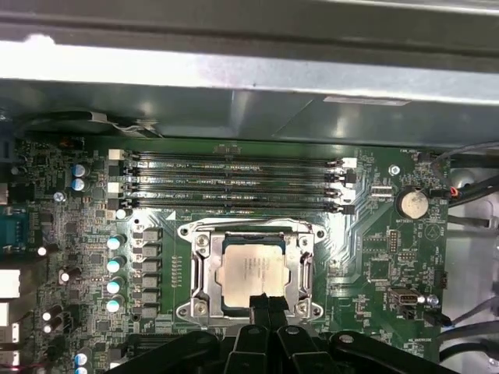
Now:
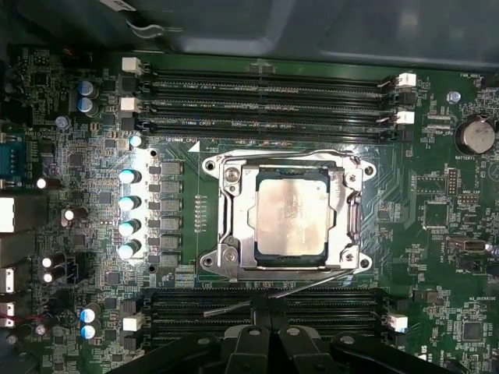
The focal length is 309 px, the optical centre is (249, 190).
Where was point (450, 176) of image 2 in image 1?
[391, 237]
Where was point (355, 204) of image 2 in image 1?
[308, 264]
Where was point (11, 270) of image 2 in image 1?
[16, 324]
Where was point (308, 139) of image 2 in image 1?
[268, 208]
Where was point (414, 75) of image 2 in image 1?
[355, 159]
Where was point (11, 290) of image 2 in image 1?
[16, 340]
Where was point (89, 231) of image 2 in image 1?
[82, 287]
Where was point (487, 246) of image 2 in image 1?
[419, 298]
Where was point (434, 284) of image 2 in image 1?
[378, 328]
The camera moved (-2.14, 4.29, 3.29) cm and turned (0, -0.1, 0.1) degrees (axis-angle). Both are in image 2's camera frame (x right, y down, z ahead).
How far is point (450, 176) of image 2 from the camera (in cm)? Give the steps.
In image 1: (391, 237)
Lens distortion: small
Without the rotation = (391, 237) rotated by (0, 0.1, -0.1) degrees = (392, 237)
Parallax in y = 237 - 176 = 61 px
Pixels from centre = 237 - 190 = 47 px
Depth = (focal length * move down - pixels from centre * move ahead) / parallax = (309 * 4.29 - 47 * 3.29) / 61 = (1325.61 - 154.63) / 61 = 1170.98 / 61 = 19.2 cm
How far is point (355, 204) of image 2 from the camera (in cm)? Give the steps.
In image 1: (308, 264)
Lens distortion: small
Without the rotation = (308, 264) rotated by (0, 0.1, -0.1) degrees = (309, 264)
Parallax in y = 264 - 204 = 60 px
Pixels from centre = 264 - 190 = 74 px
Depth = (focal length * move down - pixels from centre * move ahead) / parallax = (309 * 4.29 - 74 * 3.29) / 60 = (1325.61 - 243.46) / 60 = 1082.15 / 60 = 18.0 cm
